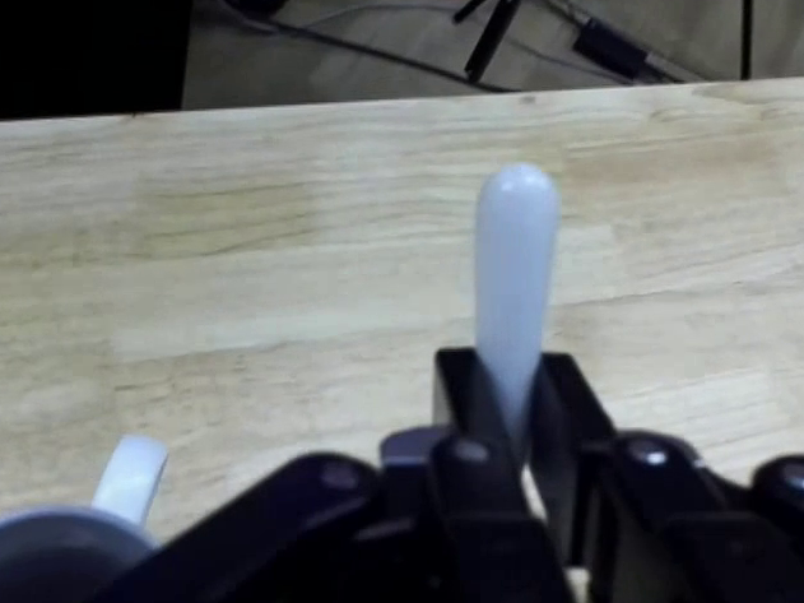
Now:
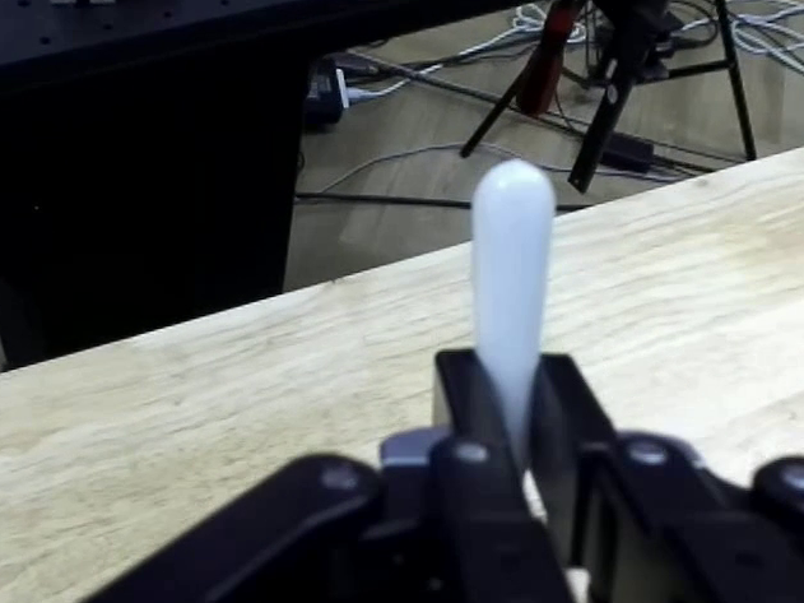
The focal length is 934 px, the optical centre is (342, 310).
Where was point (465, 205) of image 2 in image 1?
[442, 72]
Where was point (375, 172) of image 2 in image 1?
[362, 19]
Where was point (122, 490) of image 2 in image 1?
out of view
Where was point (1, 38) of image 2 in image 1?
out of view
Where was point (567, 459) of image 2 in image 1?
on the gripper
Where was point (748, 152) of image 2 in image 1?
[742, 80]
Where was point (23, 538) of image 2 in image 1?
out of view
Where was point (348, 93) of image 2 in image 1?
out of view
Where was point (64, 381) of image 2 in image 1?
out of view
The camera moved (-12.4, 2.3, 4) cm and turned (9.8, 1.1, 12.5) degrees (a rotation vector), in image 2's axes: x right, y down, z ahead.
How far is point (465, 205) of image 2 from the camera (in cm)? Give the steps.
In image 1: (442, 72)
Lens distortion: small
With the camera's turn undone = (442, 72) rotated by (-9.8, -1.1, -12.5) degrees = (386, 222)
Parallax in x = 386 - 465 = -79 px
Pixels from centre = 386 - 342 = 44 px
Depth = (focal length * move right - pixels from centre * move ahead) / parallax = (934 * (-12.4) - 44 * 4) / (-79) = (-11581.6 - 176) / (-79) = -11757.6 / (-79) = 148.8 cm
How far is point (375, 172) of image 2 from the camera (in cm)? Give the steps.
In image 1: (362, 19)
Lens distortion: small
With the camera's turn undone = (362, 19) rotated by (-9.8, -1.1, -12.5) degrees = (300, 190)
Parallax in x = 300 - 375 = -75 px
Pixels from centre = 300 - 342 = -42 px
Depth = (focal length * move right - pixels from centre * move ahead) / parallax = (934 * (-12.4) - (-42) * 4) / (-75) = (-11581.6 - (-168)) / (-75) = -11413.6 / (-75) = 152.2 cm
